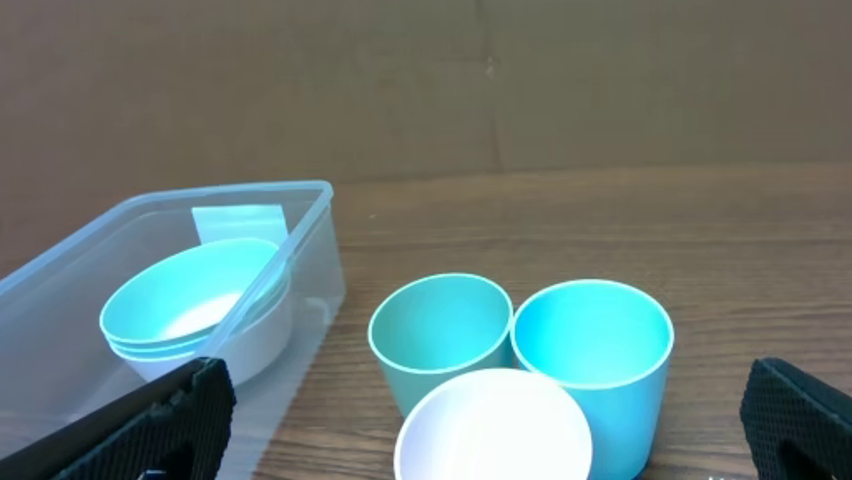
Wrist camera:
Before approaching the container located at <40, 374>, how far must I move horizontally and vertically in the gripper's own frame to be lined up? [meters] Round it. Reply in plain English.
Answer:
Aligning the claw with the container located at <40, 374> in the gripper's own frame takes 0.29 m to the left and 0.18 m down.
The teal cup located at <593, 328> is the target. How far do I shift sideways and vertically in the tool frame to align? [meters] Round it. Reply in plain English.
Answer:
To center the teal cup located at <593, 328> on the tool axis, the gripper moves 0.06 m to the right and 0.12 m down.
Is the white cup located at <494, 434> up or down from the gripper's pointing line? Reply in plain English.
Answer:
In the gripper frame, pointing straight at the white cup located at <494, 434> requires the gripper to move down.
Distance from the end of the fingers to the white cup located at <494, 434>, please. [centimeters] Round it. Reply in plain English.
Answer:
The white cup located at <494, 434> is located 14 cm from the end effector's fingertips.
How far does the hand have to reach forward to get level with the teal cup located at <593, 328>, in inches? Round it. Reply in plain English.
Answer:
Depth-wise, along the approach, the teal cup located at <593, 328> lies in front of the fingers by 7 in.
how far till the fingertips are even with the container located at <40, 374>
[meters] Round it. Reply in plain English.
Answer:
Depth-wise, along the approach, the container located at <40, 374> lies in front of the fingers by 0.20 m.
